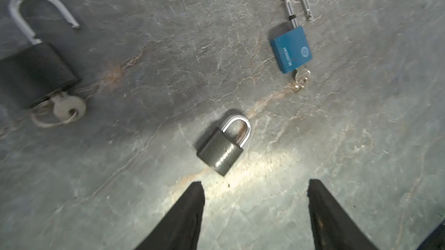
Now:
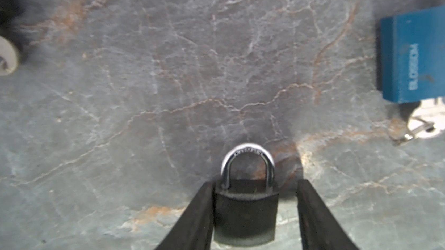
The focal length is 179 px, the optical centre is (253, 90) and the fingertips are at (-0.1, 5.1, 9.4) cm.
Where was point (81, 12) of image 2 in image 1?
[121, 71]
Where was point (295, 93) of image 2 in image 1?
[245, 82]
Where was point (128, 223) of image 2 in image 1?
[168, 197]
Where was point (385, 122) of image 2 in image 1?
[288, 84]
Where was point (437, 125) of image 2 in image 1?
[306, 77]
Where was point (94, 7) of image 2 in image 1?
[128, 66]
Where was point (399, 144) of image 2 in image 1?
[297, 93]
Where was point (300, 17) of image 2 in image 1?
[237, 47]
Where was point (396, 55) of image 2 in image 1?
[280, 53]
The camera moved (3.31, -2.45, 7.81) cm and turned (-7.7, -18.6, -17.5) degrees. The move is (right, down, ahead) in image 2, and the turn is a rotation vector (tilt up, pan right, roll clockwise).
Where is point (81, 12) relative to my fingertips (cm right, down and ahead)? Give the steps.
In image 1: (121, 71)
Lens distortion: small
With the camera's turn undone = (121, 71) rotated by (7.7, 18.6, 17.5) degrees = (205, 25)
Parallax in x = 205 - 81 = 124 px
Pixels from centre = 205 - 253 = -48 px
Depth = (focal length · move right - pixels from centre · move ahead) / parallax = (179 · 3.31 - (-48) · 7.81) / 124 = (592.49 - (-374.88)) / 124 = 967.37 / 124 = 7.8 cm
Right of the camera ≈ -7.5 cm
Down from the camera ≈ -3.2 cm
From the fingertips = (right, down, depth) - fingertips = (-7.5, -3.2, 7.8) - (-0.1, 5.1, 9.4) = (-7.4, -8.3, -1.6) cm
Between the fingers? no
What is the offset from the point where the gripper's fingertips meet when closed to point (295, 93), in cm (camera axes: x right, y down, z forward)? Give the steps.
In image 1: (245, 82)
Lens distortion: small
With the camera's turn undone = (245, 82) rotated by (7.7, 18.6, 17.5) degrees = (311, 64)
Parallax in y = 64 - 93 = -29 px
Pixels from centre = 64 - 90 = -26 px
Depth = (focal length · move down - pixels from centre · move ahead) / parallax = (179 · (-2.45) - (-26) · 7.81) / (-29) = (-438.55 - (-203.06)) / (-29) = -235.49 / (-29) = 8.1 cm
Right of the camera = (x - centre x) · depth / focal length = (295 - 253) · 8.1 / 179 = 1.9 cm
Down from the camera = (y - centre y) · depth / focal length = (93 - 90) · 8.1 / 179 = 0.1 cm
From the fingertips = (right, down, depth) - fingertips = (1.9, 0.1, 8.1) - (-0.1, 5.1, 9.4) = (2.0, -5.0, -1.3) cm
Between the fingers? no
